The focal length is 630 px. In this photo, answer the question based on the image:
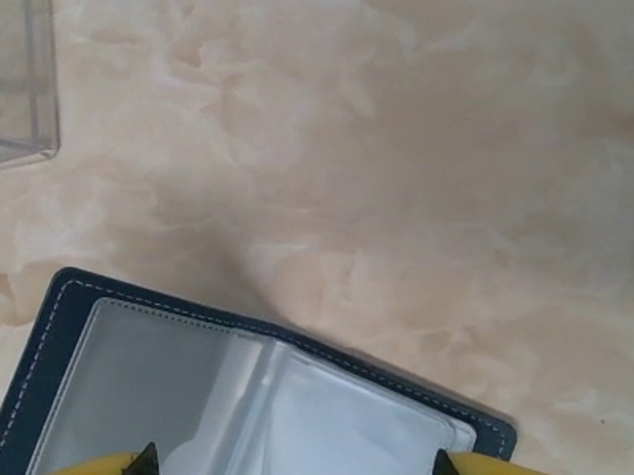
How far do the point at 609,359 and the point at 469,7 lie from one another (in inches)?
4.79

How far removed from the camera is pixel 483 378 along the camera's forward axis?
7.75 inches

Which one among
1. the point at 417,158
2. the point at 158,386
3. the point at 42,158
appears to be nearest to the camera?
the point at 158,386

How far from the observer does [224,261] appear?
221mm

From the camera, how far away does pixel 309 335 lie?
21.1cm

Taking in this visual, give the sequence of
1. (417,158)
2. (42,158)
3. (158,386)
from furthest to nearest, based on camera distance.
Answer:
(42,158) → (417,158) → (158,386)

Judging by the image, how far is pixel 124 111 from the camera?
0.781ft

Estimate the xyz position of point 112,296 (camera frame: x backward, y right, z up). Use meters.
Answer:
(-0.172, -0.057, -0.016)

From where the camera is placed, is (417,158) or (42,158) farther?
(42,158)

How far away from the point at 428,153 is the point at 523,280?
2.01 inches

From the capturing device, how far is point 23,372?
16.7 cm

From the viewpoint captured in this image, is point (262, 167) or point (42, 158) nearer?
point (262, 167)

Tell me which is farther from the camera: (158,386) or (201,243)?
(201,243)

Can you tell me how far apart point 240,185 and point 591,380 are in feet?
0.43

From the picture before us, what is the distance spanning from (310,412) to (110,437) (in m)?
0.06

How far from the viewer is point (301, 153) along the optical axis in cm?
22.0

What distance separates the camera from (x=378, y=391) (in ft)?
0.64

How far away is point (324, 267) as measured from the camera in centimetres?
21.3

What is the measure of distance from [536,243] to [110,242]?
15.0 centimetres

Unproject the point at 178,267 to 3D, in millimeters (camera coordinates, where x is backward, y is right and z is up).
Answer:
(-225, -50, -11)

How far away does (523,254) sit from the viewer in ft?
0.65

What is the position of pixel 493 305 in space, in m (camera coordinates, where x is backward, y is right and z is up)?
(-0.199, 0.055, -0.022)

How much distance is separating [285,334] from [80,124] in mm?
117
